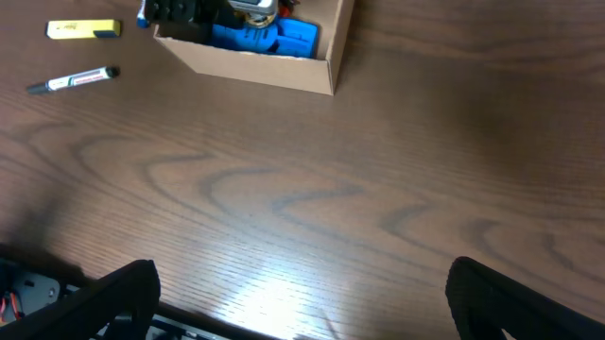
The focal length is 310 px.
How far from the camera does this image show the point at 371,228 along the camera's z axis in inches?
14.40

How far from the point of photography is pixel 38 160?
44.2 cm

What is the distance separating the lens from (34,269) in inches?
16.63

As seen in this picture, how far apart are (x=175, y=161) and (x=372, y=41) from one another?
0.302 metres

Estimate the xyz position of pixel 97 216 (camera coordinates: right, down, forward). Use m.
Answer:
(-0.278, 0.066, 0.419)

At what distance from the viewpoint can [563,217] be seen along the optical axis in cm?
33.8

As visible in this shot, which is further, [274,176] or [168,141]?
[168,141]

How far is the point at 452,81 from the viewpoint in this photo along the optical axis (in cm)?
37.0

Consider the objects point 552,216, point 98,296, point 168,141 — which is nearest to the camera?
point 98,296

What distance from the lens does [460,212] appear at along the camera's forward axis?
354 millimetres

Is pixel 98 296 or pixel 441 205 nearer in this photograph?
pixel 98 296

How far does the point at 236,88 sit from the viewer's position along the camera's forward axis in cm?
40.9

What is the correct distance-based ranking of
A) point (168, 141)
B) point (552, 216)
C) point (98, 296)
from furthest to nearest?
point (168, 141) → point (552, 216) → point (98, 296)

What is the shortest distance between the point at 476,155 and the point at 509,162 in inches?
1.41

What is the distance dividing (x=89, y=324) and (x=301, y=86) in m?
0.340

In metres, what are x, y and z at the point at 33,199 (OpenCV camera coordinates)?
(-0.382, 0.045, 0.436)

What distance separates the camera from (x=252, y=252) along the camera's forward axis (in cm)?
38.3

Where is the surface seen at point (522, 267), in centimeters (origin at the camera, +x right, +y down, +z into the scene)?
(24.8, 11.0, 33.8)

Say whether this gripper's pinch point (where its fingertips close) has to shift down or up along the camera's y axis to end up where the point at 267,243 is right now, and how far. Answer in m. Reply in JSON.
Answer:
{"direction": "down", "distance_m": 0.058}

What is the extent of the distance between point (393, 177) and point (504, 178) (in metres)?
0.124

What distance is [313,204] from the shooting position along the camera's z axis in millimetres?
379

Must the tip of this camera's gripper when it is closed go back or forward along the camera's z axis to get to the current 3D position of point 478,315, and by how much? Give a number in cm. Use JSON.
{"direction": "back", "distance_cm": 1.7}

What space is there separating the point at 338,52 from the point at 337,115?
7.7 cm

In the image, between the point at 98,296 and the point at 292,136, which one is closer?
the point at 98,296

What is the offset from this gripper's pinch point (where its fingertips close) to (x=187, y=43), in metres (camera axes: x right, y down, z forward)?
(-0.115, -0.163, 0.218)

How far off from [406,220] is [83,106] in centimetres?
47.1

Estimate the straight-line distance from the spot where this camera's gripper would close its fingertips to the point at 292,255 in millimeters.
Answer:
290
